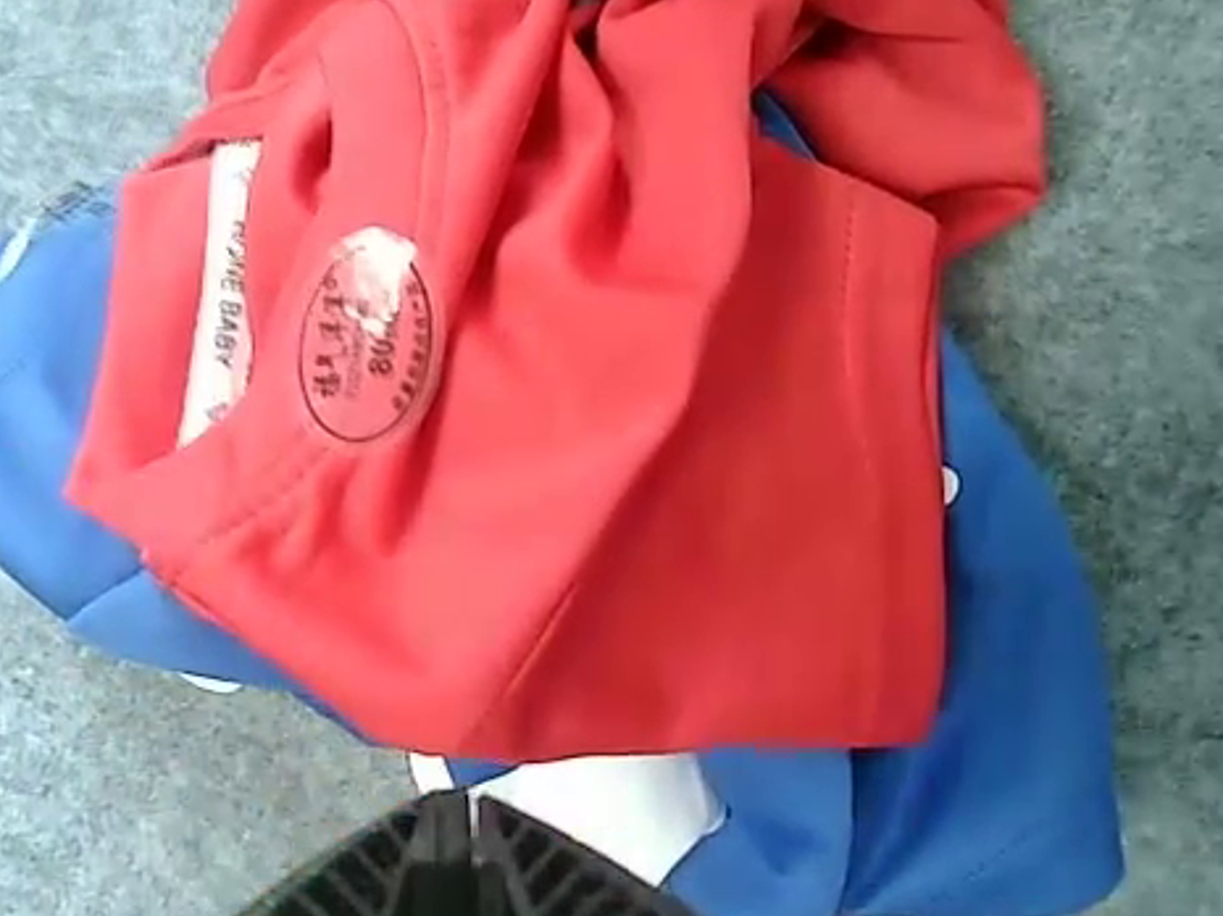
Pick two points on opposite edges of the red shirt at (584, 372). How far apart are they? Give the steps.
Real span ~ 15.3 cm
Opposite edges: (101, 372), (935, 372)
Span in pixels = 935 - 101 = 834 px
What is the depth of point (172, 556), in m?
0.183
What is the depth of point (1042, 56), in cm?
27.0
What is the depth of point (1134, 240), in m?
0.264
